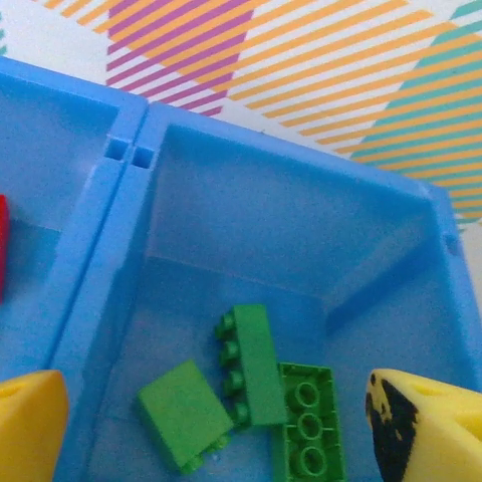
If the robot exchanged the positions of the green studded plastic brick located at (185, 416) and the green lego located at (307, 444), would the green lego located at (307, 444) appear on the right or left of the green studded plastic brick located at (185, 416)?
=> Left
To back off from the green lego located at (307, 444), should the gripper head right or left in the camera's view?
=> Left
